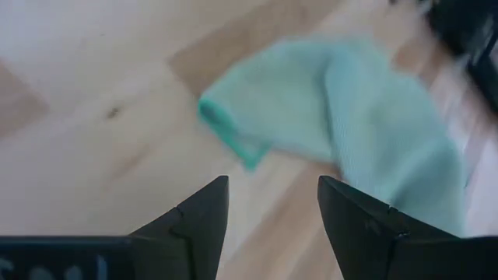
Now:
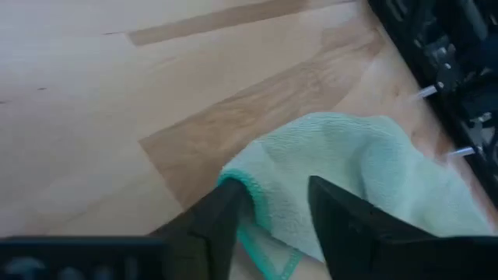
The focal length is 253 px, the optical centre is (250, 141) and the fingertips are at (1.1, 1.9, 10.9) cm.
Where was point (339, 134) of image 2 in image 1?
[302, 57]
